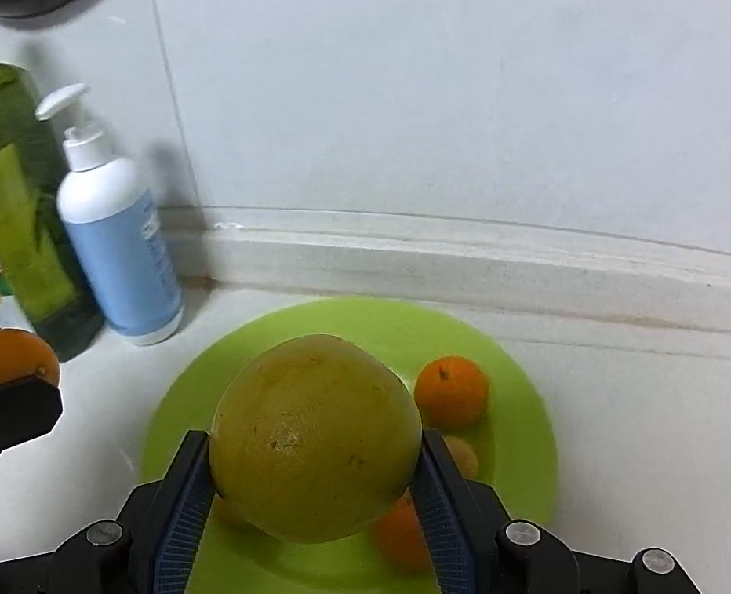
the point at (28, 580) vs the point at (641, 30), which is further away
The point at (641, 30).
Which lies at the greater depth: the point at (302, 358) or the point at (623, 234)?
The point at (623, 234).
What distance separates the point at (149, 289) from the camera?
Around 11.7 inches.
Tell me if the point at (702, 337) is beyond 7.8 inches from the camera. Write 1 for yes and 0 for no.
1
